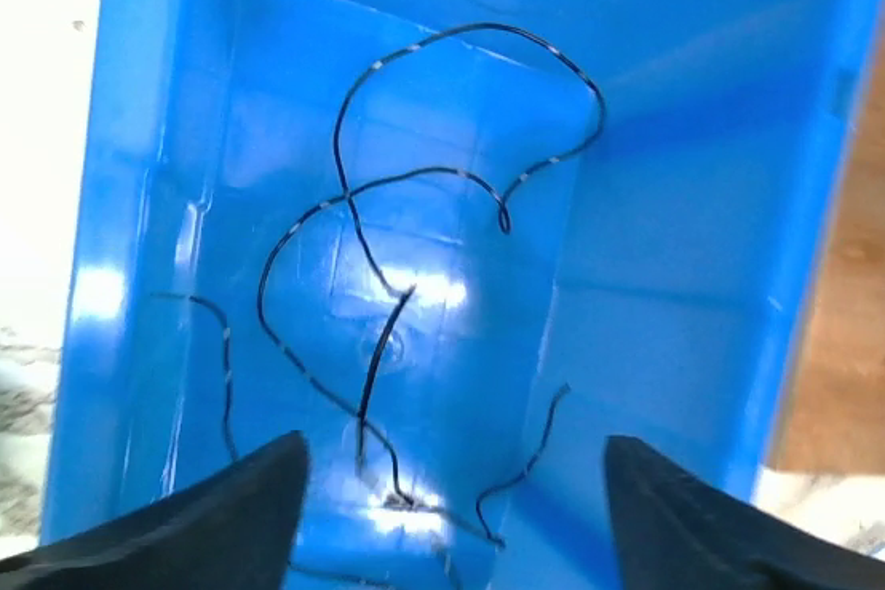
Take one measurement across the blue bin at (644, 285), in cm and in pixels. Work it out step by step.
Physical size ~ 15.1 cm
Edges: (66, 335), (786, 359)
Apparent size = sqrt((786 - 66)**2 + (359 - 335)**2) = 720 px
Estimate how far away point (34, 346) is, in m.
0.187
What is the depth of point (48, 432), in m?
0.193
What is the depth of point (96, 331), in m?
0.103
